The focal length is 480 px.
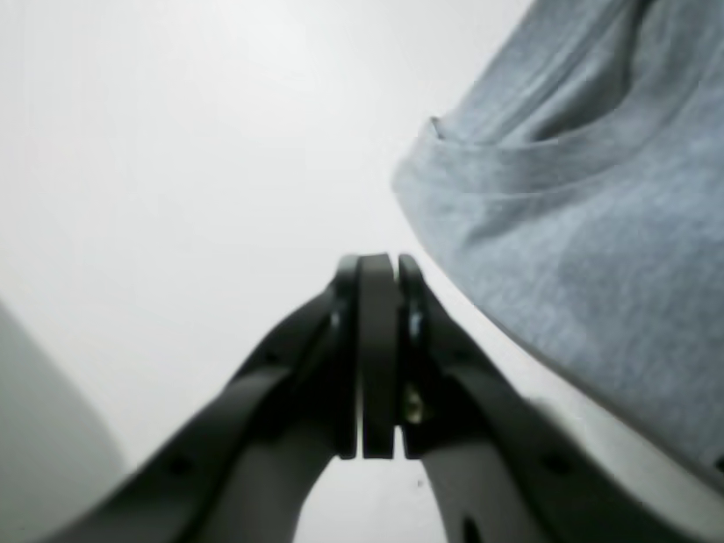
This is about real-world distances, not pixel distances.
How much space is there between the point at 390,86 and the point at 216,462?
25.5 cm

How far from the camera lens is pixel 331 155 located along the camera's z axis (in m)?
0.289

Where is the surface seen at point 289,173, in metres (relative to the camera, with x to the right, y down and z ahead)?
(-0.046, -0.061, 0.303)

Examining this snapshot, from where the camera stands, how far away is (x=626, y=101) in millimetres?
210

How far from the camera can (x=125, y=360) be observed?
1.102ft

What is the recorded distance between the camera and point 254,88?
0.327m

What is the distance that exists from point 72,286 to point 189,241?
12.3 centimetres

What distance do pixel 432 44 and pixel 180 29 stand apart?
0.211m

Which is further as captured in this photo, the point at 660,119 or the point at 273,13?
the point at 273,13

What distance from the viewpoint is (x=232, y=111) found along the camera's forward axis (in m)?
0.334

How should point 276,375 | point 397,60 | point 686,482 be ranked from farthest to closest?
1. point 397,60
2. point 686,482
3. point 276,375

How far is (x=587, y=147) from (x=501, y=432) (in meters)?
0.186

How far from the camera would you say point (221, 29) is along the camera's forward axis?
0.347 m

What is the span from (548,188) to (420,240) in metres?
0.066

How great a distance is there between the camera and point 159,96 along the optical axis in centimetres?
37.2

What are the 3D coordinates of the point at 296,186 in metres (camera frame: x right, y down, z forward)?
(-0.040, -0.052, 0.298)

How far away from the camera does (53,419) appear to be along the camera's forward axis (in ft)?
1.201

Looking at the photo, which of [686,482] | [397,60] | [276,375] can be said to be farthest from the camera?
[397,60]

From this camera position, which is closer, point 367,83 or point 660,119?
point 660,119

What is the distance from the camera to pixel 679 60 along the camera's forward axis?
20.1 centimetres

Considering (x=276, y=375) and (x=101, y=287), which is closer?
(x=276, y=375)

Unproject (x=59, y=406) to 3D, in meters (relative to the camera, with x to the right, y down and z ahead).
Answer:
(-0.232, 0.104, 0.365)

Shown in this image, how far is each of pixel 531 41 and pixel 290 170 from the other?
15.2 centimetres
